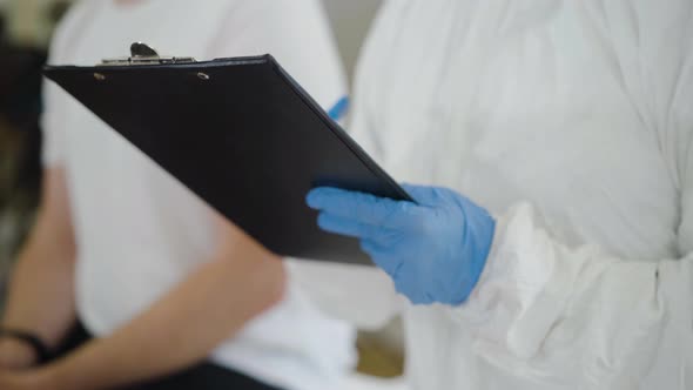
camera depth of the blue latex glove at pixel x=415, y=237: 85 cm
Euclidean the surface at x=458, y=216–the blue latex glove at pixel x=415, y=237: 5 cm
the metal clip on clipboard at pixel x=146, y=58 compared to the surface at x=304, y=35, nearer: the metal clip on clipboard at pixel x=146, y=58
estimated depth of the surface at x=453, y=27: 97 cm
camera range to the black clipboard at pixel x=235, y=142: 84 cm
depth reading for the surface at x=458, y=216: 86 cm
